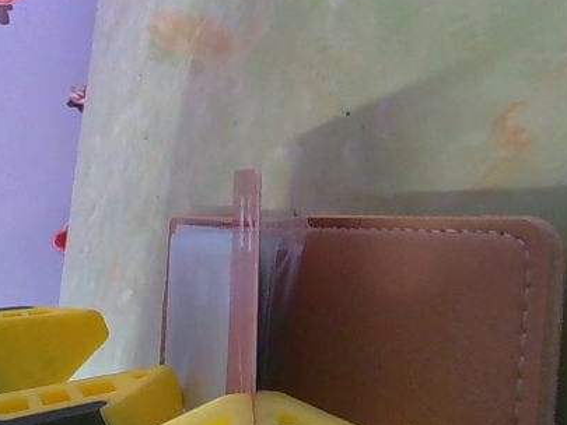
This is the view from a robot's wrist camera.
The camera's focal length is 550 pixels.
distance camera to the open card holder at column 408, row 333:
9 centimetres
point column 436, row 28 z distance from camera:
11 centimetres
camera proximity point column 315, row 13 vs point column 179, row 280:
point column 315, row 13
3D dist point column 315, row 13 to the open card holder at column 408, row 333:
9 centimetres
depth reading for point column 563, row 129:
8 centimetres
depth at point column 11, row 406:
14 centimetres
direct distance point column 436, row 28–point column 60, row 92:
63 centimetres
